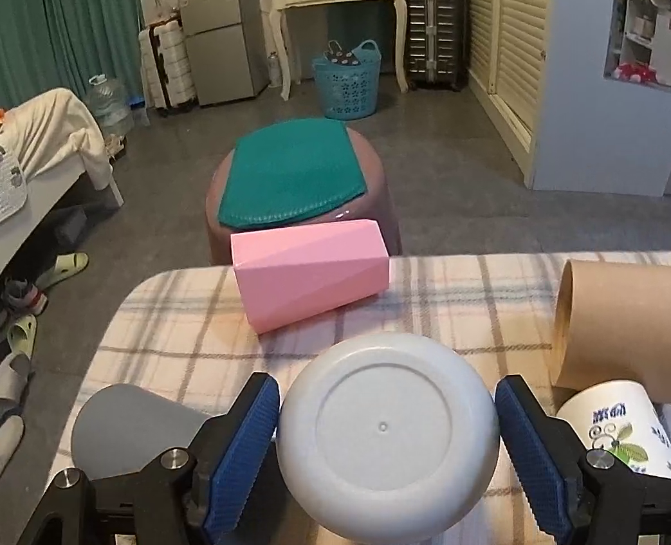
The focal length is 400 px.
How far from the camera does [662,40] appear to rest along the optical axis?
2.484 ft

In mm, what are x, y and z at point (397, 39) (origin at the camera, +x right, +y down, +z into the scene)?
(305, -1296, 1907)

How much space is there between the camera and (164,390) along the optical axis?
0.244m

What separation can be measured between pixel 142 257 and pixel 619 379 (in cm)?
136.3

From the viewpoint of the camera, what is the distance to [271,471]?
0.194 meters

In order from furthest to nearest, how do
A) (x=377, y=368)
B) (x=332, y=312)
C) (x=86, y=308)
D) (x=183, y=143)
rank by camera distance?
(x=183, y=143) → (x=86, y=308) → (x=332, y=312) → (x=377, y=368)

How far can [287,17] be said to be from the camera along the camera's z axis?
6.854ft

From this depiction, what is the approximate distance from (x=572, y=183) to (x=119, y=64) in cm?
326.3

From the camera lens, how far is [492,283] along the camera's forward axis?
10.70 inches

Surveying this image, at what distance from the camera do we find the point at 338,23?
210.3 centimetres

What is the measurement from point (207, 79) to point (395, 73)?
1190 mm

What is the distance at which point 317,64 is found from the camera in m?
1.708

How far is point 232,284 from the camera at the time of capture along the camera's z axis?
310 millimetres

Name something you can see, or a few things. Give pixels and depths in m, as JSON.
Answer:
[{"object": "white cup", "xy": [388, 428], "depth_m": 0.097}]

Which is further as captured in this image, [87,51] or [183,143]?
[87,51]

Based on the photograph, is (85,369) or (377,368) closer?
(377,368)

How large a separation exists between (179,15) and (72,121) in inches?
55.67

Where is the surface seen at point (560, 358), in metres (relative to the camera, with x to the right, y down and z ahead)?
(0.120, 0.047, 0.185)
